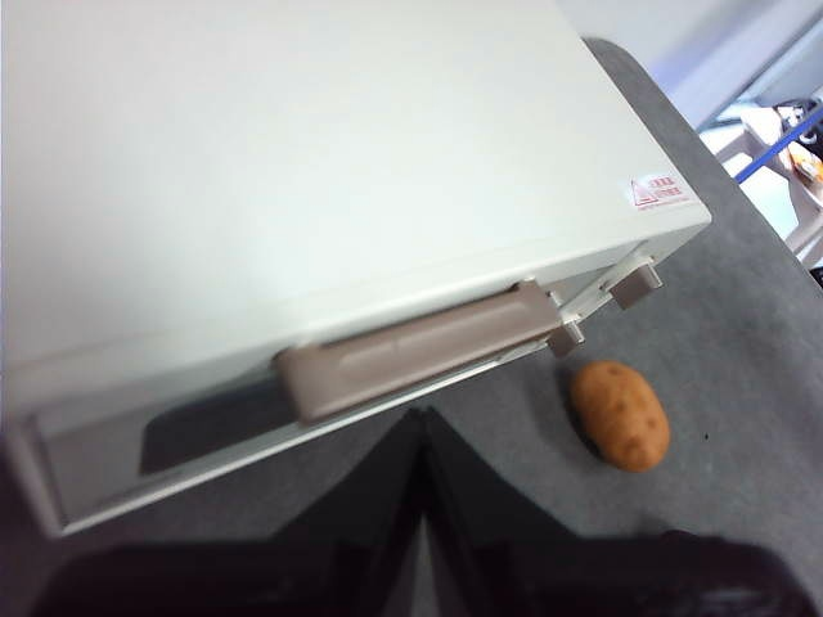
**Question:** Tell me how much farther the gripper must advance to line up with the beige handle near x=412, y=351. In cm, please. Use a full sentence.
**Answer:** The gripper's remaining advance to be level with the beige handle near x=412, y=351 is 10.8 cm.

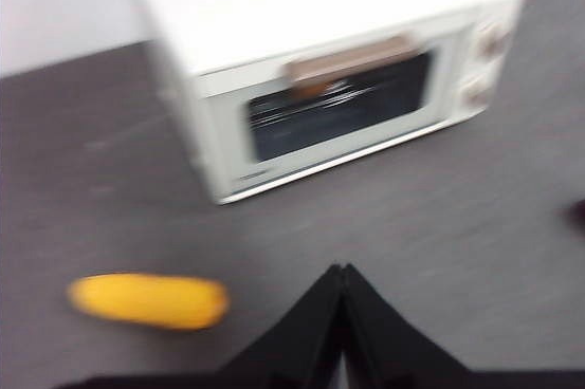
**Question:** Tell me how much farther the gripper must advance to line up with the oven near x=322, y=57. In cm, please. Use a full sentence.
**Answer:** The gripper's remaining advance to be level with the oven near x=322, y=57 is 33.4 cm.

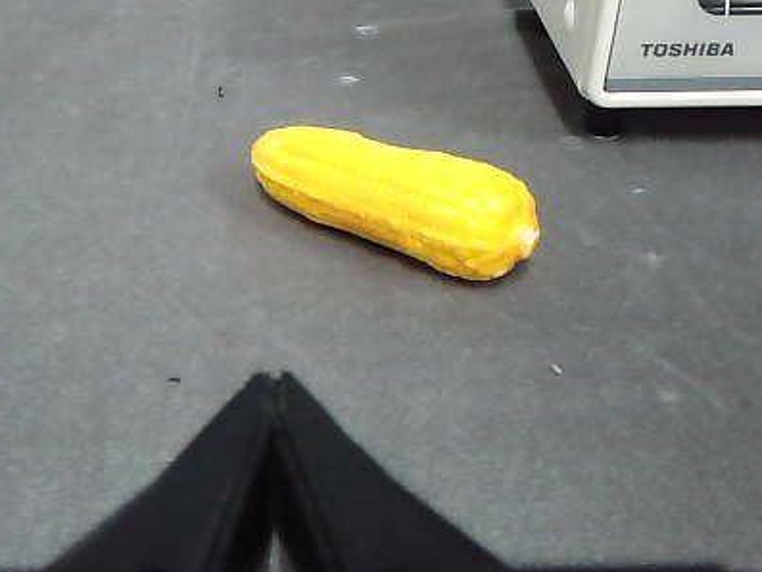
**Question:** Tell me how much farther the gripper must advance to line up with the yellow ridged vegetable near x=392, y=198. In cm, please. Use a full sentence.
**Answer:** The gripper's remaining advance to be level with the yellow ridged vegetable near x=392, y=198 is 22.2 cm.

